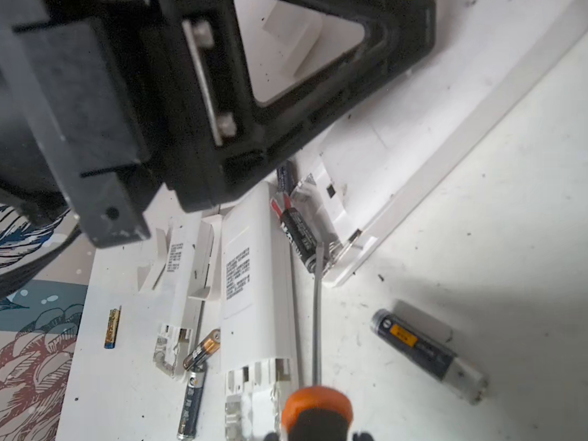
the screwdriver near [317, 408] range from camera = 9.0 cm
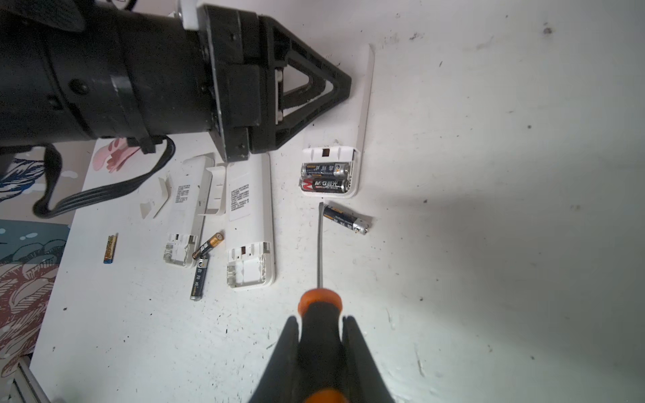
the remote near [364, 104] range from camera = 19.0 cm
